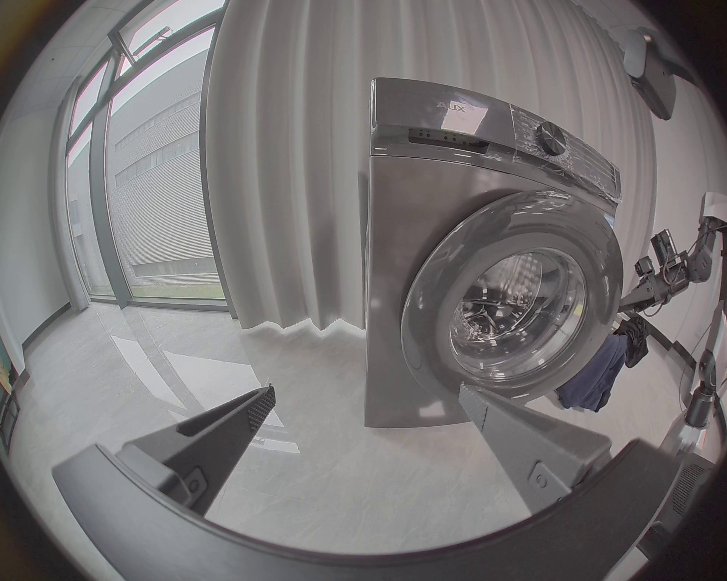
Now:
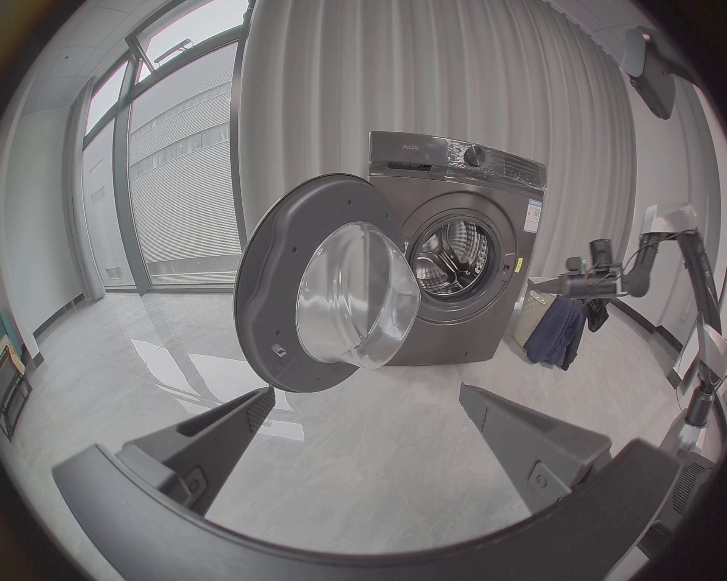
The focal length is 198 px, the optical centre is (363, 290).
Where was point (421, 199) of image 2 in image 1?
[468, 203]
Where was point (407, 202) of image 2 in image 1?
[443, 208]
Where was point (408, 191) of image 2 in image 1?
[446, 188]
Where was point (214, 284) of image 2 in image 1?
[193, 298]
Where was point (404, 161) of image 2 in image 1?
[441, 130]
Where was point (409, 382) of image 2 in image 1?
[421, 450]
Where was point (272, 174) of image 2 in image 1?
[244, 168]
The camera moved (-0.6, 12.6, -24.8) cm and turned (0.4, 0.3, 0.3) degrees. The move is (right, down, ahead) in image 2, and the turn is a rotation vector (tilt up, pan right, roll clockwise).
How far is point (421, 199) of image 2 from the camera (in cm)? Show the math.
Same point in image 1: (468, 203)
Lens distortion: too large to triangulate
Estimated depth ~ 51.3 cm
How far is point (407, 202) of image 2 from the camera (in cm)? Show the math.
Same point in image 1: (443, 208)
Lens distortion: too large to triangulate
Estimated depth ~ 51.9 cm
